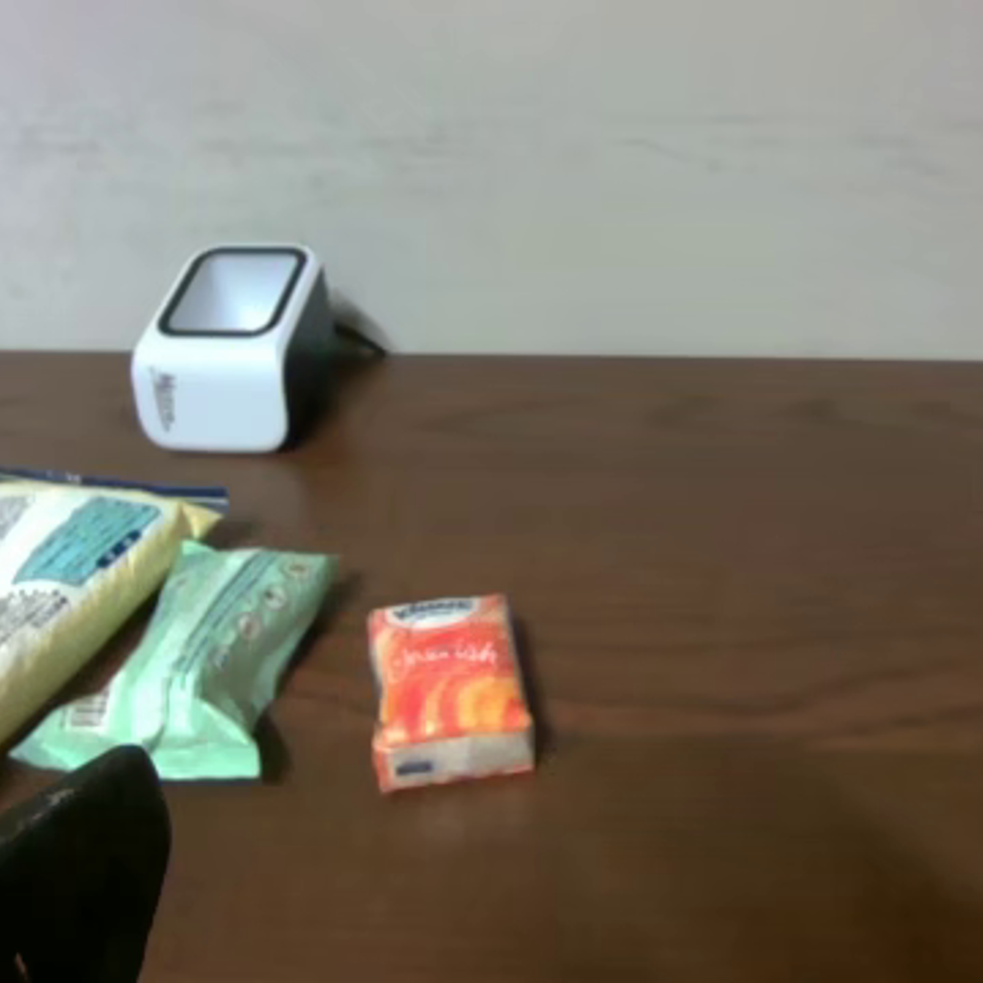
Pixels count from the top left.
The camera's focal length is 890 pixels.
1. In a 180-degree rotated copy of this photo, is the gripper to the left of the pale green pouch?
Yes
2. Would shifting the pale green pouch a little to the right in the picture bring it closer to the packet near x=451, y=708 there?
Yes
